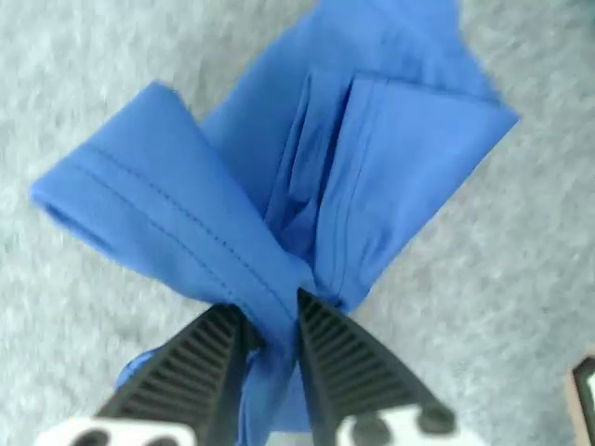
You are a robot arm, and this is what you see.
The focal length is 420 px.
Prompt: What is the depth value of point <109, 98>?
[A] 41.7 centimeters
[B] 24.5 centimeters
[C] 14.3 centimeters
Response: B

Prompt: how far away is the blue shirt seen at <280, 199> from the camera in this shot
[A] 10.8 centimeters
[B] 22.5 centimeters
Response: B

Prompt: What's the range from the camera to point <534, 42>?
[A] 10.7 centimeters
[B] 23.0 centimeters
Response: B

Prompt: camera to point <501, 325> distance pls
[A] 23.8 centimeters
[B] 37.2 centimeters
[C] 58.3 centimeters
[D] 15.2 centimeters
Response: A

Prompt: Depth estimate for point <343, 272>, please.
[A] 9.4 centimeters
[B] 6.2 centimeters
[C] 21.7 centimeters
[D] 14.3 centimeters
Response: C

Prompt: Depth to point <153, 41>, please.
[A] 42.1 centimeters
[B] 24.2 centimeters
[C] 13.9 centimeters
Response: B

